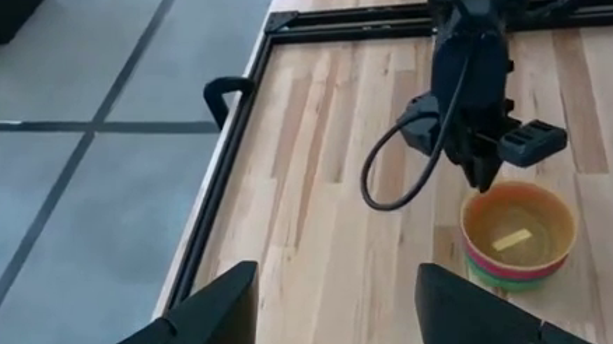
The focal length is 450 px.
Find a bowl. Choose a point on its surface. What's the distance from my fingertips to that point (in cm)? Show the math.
Where the fingertips would meet: at (345, 285), depth ≈ 11.0 cm
Bowl: at (517, 218), depth ≈ 56.2 cm
Forward = object depth − fingertip depth = 56.2 − 11.0 = 45.2 cm
Right of the fingertips ≈ 25.6 cm
Down from the fingertips ≈ -0.4 cm
Total distance = √(forward² + right² + down²) = √(45.2² + 25.6² + (-0.4)²) = 51.9 cm
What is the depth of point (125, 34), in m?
2.879
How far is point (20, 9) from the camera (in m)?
3.157
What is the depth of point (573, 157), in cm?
63.4
